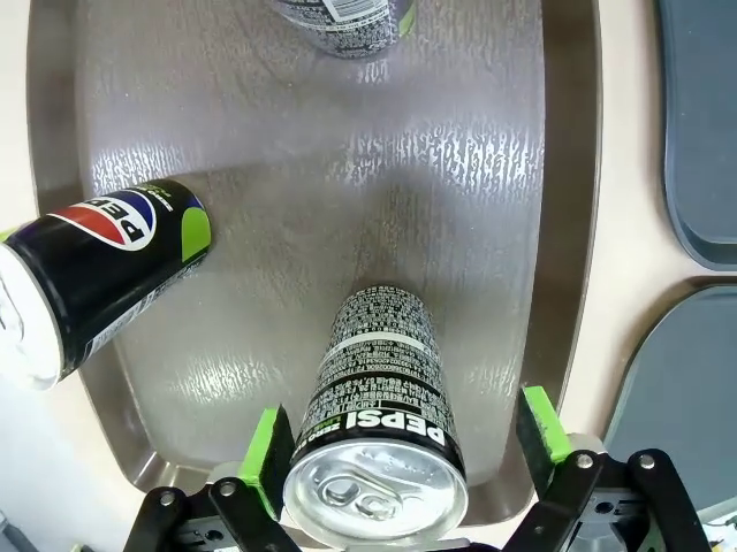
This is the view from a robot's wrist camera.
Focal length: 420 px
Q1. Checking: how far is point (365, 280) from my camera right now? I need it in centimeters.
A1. 20.8 cm

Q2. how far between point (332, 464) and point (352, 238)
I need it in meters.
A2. 0.122 m

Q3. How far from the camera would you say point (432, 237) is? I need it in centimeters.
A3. 19.8 cm

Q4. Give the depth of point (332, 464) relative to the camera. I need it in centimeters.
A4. 10.0 cm

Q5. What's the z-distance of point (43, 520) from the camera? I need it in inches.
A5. 15.1 in

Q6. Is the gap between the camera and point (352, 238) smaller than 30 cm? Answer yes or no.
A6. yes

